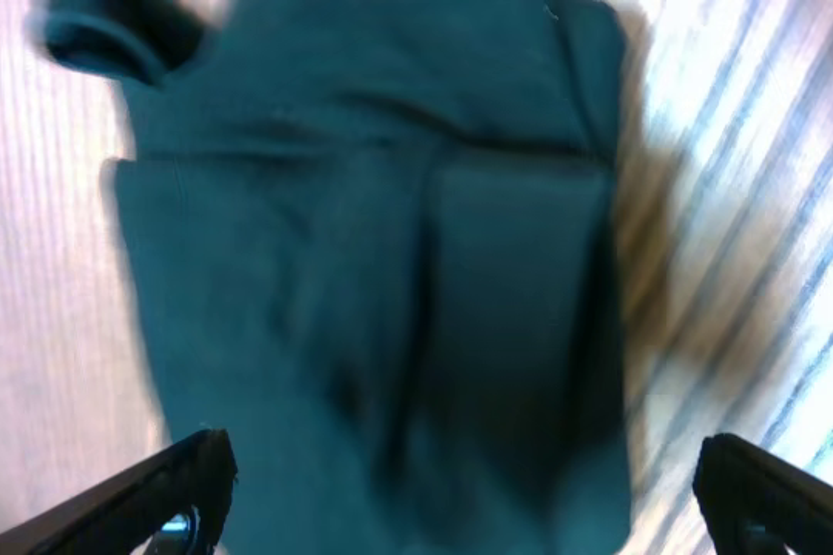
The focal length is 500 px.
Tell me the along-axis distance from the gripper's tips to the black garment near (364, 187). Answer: 6.5 cm
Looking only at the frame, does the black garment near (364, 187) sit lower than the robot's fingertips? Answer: no
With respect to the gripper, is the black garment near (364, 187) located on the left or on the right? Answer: left
